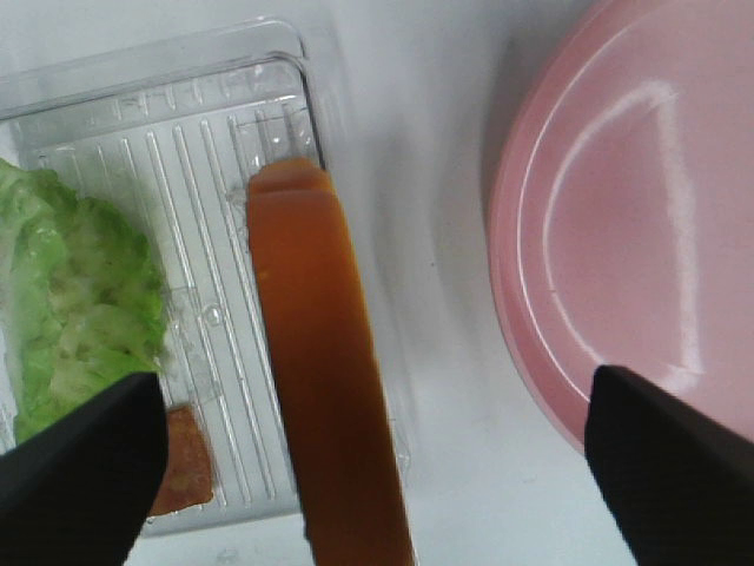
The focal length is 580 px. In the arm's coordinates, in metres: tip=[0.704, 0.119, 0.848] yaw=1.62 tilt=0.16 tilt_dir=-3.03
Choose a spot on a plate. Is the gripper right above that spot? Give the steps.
Plate: pixel (621, 205)
Spot straight below the gripper: (374, 410)
Error right in the picture ≈ 0.096 m
Error up in the picture ≈ 0.031 m
Picture right, in the arm's axes = (cos(yaw), sin(yaw)) = (cos(1.62), sin(1.62)) = (-0.049, 0.999)
Picture up, in the arm's axes = (-sin(yaw), cos(yaw)) = (-0.999, -0.049)
Move = error right × picture right + error up × picture up = 0.096 × (-0.049, 0.999) + 0.031 × (-0.999, -0.049) = (-0.036, 0.094) m
Target = tip + move = (0.704, 0.119) + (-0.036, 0.094) = (0.668, 0.213) m
Length of the move = √((-0.036)² + 0.094²) = 0.101 m
Lined up (within 0.02 m)? 0.101 ≥ 0.02, so no
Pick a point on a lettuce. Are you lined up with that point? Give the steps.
Lettuce: pixel (79, 276)
Spot straight below the gripper: (374, 410)
Error right in the picture ≈ -0.114 m
Error up in the picture ≈ -0.001 m
Picture right, in the arm's axes = (cos(yaw), sin(yaw)) = (cos(1.62), sin(1.62)) = (-0.049, 0.999)
Picture up, in the arm's axes = (-sin(yaw), cos(yaw)) = (-0.999, -0.049)
Move = error right × picture right + error up × picture up = -0.114 × (-0.049, 0.999) + (-0.001) × (-0.999, -0.049) = (0.007, -0.114) m
Target = tip + move = (0.704, 0.119) + (0.007, -0.114) = (0.711, 0.005) m
Length of the move = √(0.007² + (-0.114)²) = 0.114 m
Lined up (within 0.02 m)? 0.114 ≥ 0.02, so no
